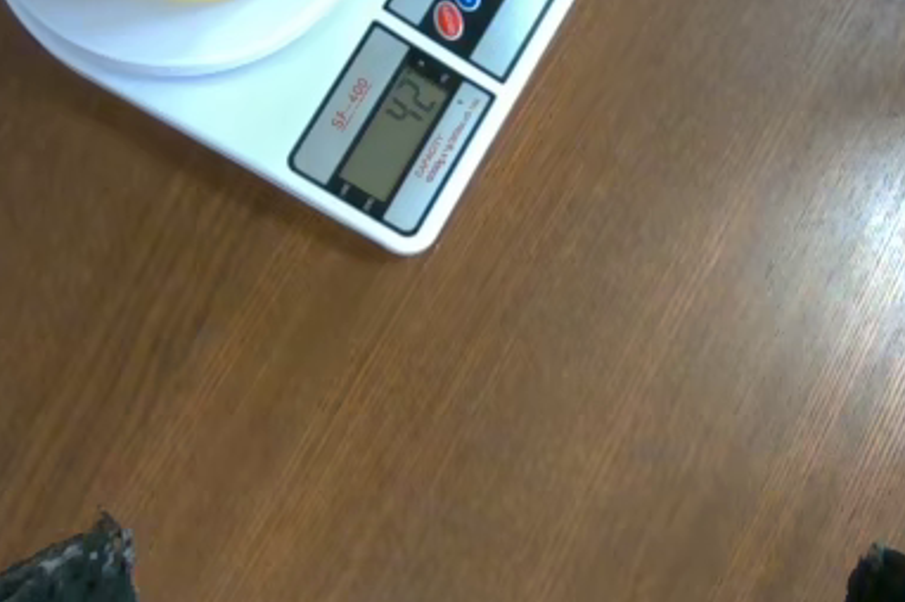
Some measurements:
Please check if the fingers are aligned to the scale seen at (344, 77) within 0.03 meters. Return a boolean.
false
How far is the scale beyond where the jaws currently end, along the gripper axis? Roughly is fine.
0.24 meters
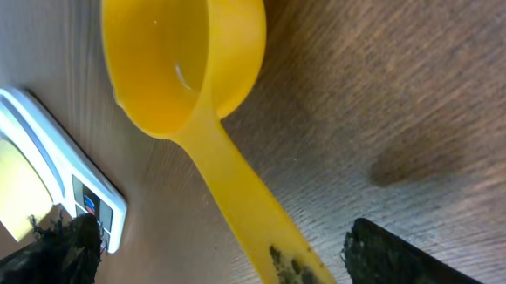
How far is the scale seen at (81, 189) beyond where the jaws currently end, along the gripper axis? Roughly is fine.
0.16 meters
